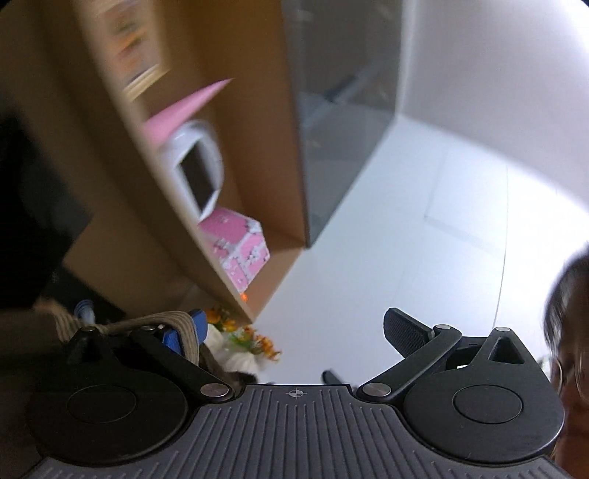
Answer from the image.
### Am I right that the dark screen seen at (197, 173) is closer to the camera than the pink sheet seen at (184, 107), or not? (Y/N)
N

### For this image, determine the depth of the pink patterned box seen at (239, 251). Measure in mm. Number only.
655

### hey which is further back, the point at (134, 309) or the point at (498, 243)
point at (498, 243)

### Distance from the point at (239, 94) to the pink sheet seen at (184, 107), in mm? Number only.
175

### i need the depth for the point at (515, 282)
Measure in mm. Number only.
838

